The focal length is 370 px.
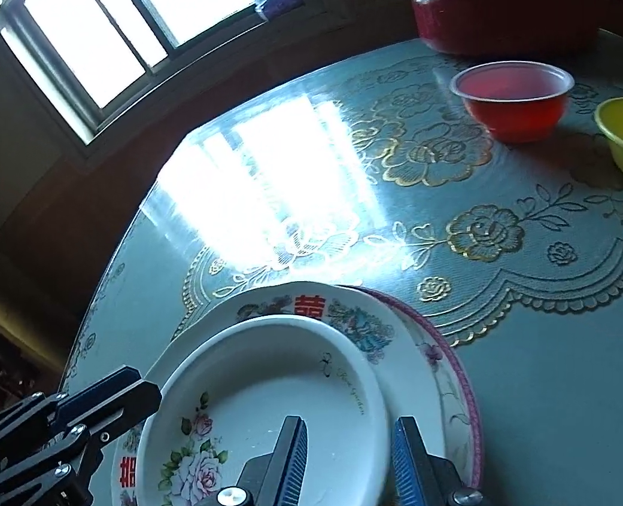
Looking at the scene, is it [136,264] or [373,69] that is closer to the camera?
[136,264]

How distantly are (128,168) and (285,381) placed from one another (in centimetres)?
173.9

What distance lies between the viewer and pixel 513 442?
139mm

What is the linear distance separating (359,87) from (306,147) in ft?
0.630

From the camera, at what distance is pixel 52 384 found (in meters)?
2.111

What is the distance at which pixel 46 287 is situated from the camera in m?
2.146

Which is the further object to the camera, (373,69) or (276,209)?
(373,69)

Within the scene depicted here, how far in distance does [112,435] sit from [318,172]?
1.077ft

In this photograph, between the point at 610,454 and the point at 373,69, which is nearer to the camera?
the point at 610,454

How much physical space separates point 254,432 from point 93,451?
3.64 inches

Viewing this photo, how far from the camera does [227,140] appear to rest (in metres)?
0.659

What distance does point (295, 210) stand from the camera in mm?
364

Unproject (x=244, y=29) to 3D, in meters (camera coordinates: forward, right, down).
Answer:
(1.253, -0.281, -0.906)

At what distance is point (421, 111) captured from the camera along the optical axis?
0.414 metres

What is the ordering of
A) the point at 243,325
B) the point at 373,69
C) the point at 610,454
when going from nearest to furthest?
the point at 610,454, the point at 243,325, the point at 373,69

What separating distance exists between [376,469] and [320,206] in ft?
0.851

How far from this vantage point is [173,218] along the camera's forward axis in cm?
51.1

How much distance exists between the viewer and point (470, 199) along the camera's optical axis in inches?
10.61

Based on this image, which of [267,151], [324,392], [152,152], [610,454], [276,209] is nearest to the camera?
[610,454]

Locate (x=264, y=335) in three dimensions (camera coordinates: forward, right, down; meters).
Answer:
(0.207, -0.027, 0.047)

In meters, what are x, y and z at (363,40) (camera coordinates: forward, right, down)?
(1.212, 0.168, -0.813)

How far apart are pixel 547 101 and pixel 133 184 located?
180.3 cm

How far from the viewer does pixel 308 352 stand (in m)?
0.194
